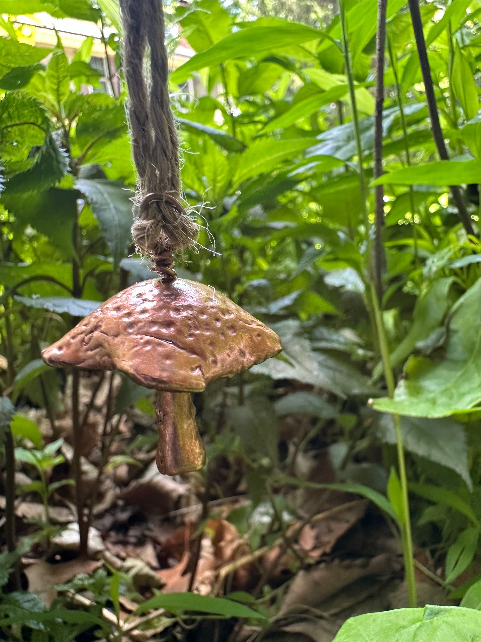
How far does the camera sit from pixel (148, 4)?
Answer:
8.0 inches
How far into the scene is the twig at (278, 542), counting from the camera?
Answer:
17.0 inches
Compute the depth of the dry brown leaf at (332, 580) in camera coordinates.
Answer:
15.1 inches
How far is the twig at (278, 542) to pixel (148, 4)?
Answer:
14.0 inches
